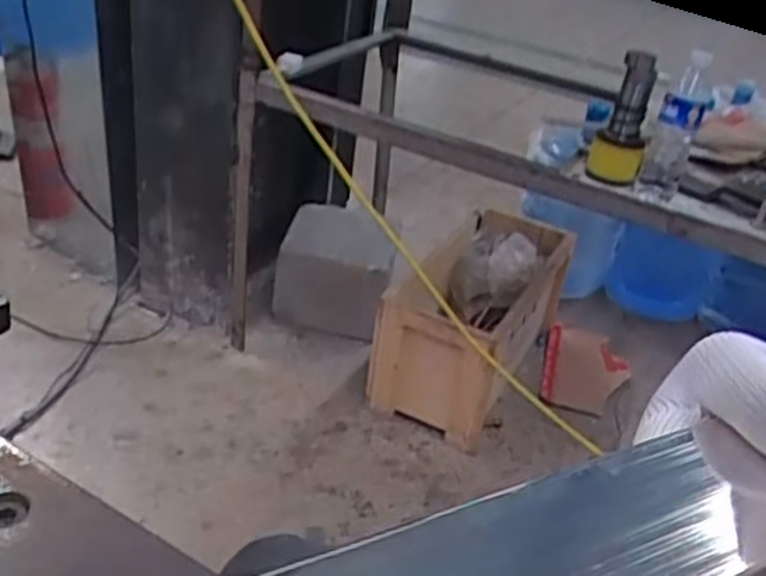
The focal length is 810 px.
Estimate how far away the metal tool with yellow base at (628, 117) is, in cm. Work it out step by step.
Endpoints: (645, 51), (607, 184)
Actual size ~ 21.9 cm
Size in the image = sqrt((645 - 607)**2 + (184 - 51)**2) = 138 px
Distance = focal length * actual size / size in the image = 810 * 21.9 / 138 = 128.5 cm
